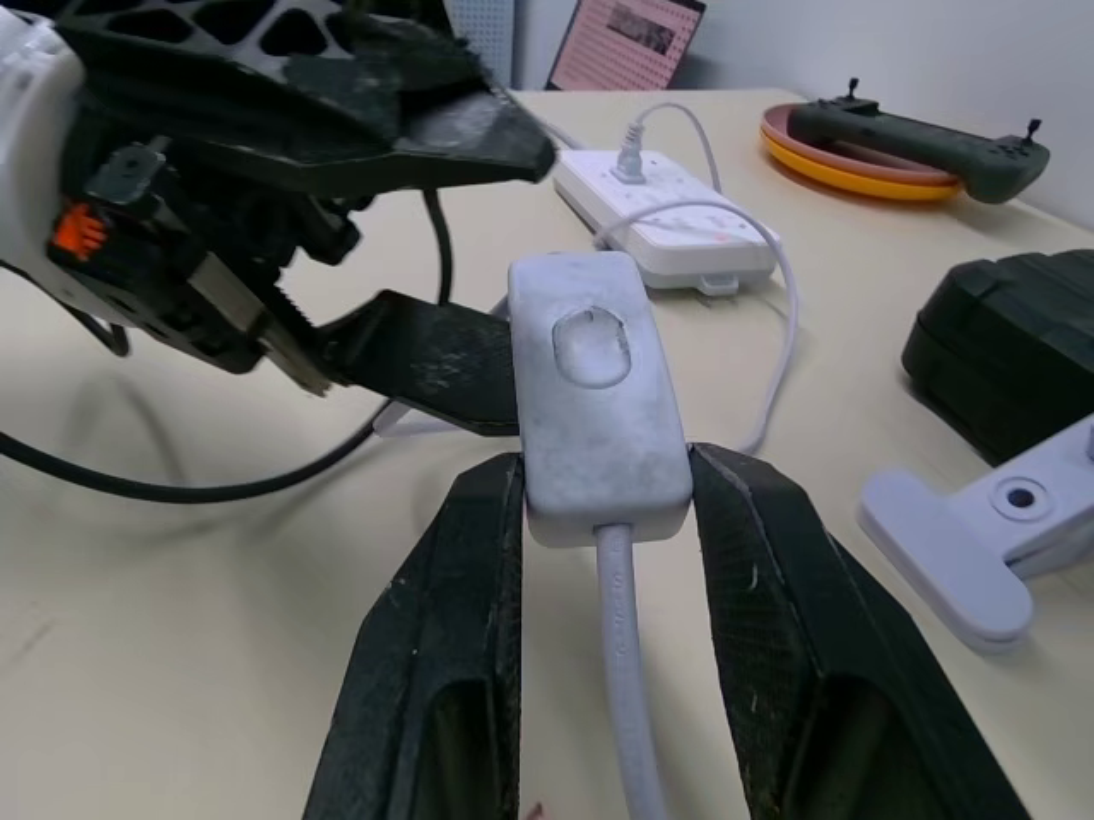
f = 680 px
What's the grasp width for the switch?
2.4 cm
